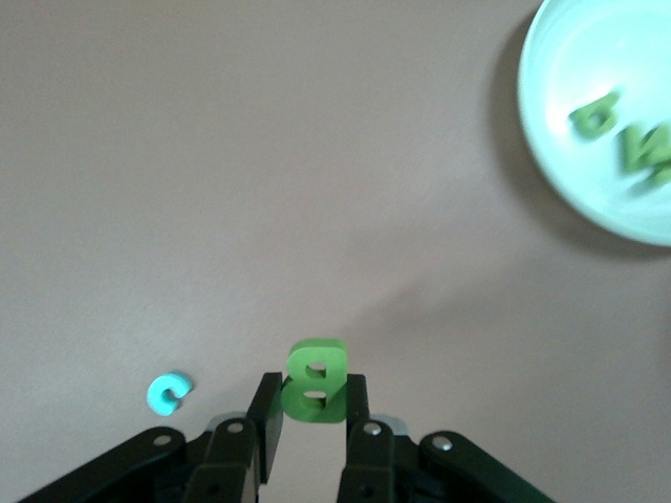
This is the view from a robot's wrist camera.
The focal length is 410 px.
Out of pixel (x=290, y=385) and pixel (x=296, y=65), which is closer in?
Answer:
Pixel (x=290, y=385).
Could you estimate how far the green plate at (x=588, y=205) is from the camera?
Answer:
250 mm.
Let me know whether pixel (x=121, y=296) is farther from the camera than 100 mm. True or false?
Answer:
True.
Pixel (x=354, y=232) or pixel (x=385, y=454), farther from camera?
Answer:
Pixel (x=354, y=232).
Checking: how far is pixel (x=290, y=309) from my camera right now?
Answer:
265 mm.
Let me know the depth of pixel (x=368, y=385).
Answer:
264 mm.
